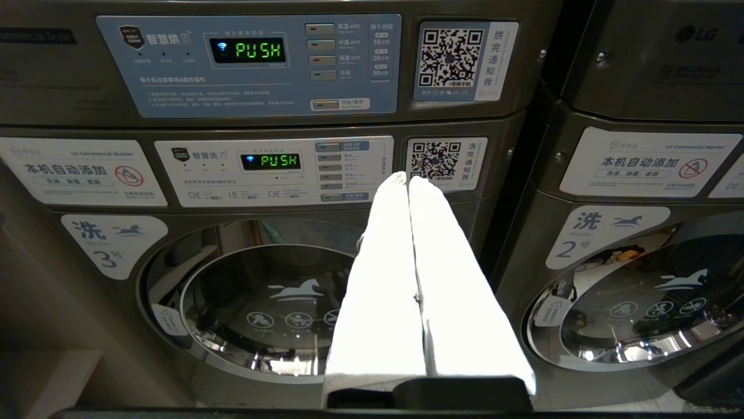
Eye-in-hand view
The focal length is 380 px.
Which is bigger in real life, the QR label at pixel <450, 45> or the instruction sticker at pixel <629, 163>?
the instruction sticker

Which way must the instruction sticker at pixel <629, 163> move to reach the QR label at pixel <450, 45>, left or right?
left

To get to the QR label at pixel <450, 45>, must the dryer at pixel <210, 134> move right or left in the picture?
right

